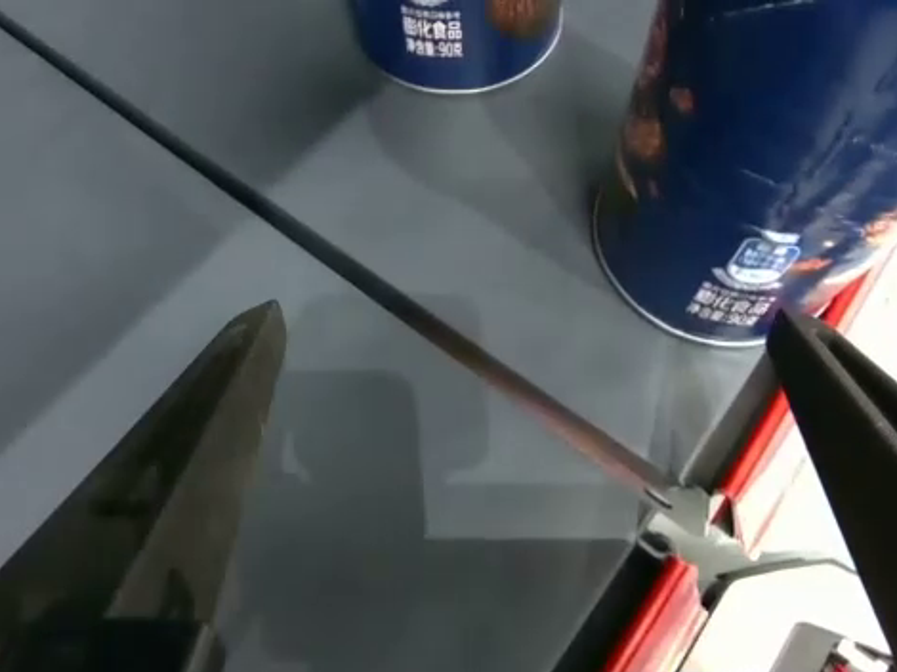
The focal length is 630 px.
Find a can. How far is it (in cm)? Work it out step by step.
Position in the image: (453, 46)
Endpoints: (363, 46), (552, 46)
Size in the image = 552 - 363 = 189 px
Physical size ≈ 5.9 cm
Depth = focal length · physical size / size in the image = 630 · 5.9 / 189 = 19.7 cm
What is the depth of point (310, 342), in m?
0.165
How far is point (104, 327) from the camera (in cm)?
16.7
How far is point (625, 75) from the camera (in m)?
0.198
